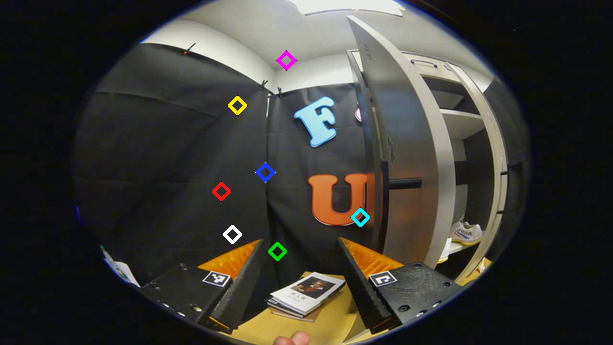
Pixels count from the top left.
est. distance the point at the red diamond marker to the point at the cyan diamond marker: 26 inches
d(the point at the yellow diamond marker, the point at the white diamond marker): 29 inches
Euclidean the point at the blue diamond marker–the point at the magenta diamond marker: 60 inches
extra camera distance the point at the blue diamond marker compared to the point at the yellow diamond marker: 7 inches
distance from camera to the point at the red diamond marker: 24 inches
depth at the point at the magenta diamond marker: 51 inches
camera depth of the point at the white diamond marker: 25 inches
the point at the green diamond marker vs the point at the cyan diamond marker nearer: the point at the cyan diamond marker
